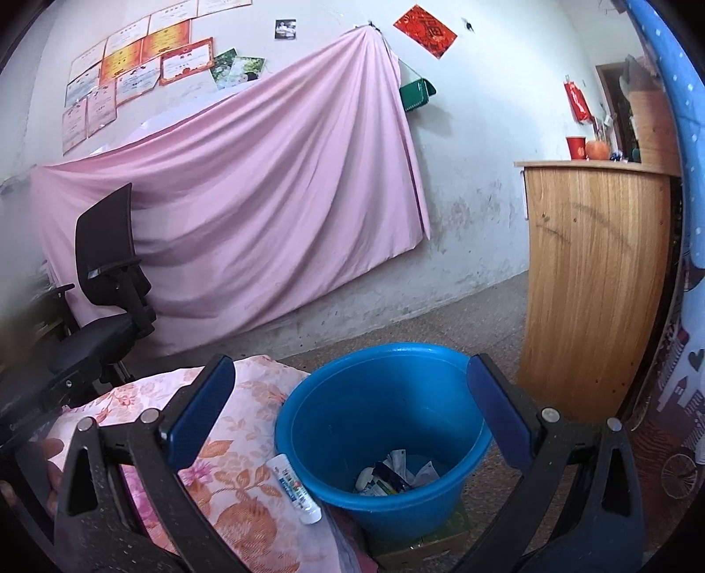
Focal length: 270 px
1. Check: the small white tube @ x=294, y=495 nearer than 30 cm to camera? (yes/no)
yes
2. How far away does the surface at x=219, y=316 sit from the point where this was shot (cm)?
107.7 cm
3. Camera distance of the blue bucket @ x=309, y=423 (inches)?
13.4 in
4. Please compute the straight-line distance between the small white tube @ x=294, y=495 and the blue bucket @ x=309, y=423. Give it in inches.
5.7 in
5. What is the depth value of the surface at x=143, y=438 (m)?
0.050 m
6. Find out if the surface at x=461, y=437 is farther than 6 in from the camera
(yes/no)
yes
